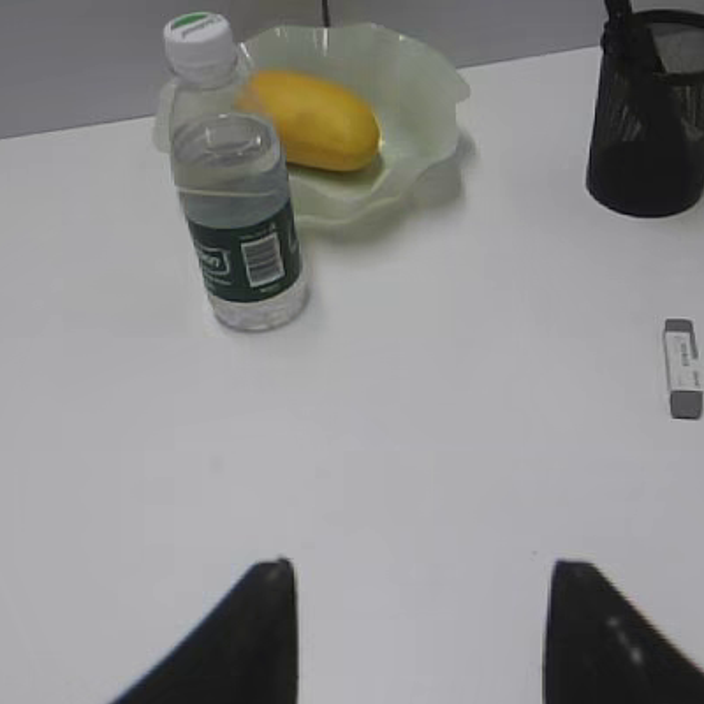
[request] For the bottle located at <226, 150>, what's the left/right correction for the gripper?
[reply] left 88 mm
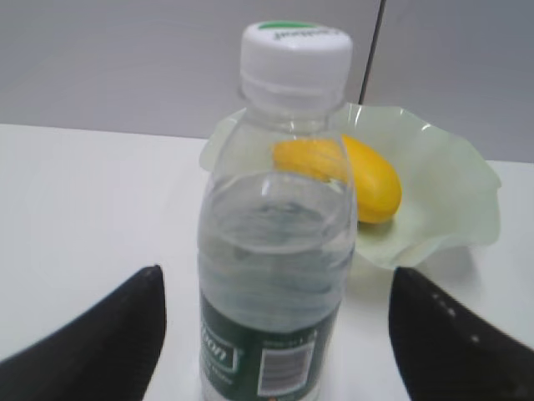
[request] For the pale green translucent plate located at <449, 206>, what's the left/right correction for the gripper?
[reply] right 130 mm
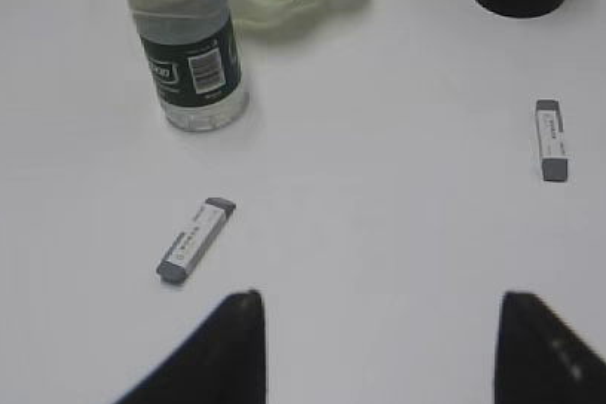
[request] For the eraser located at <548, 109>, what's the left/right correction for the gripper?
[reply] right 122 mm
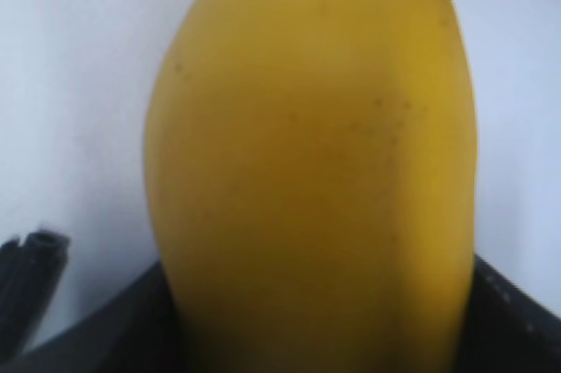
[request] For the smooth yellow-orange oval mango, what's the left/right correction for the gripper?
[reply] left 2 mm
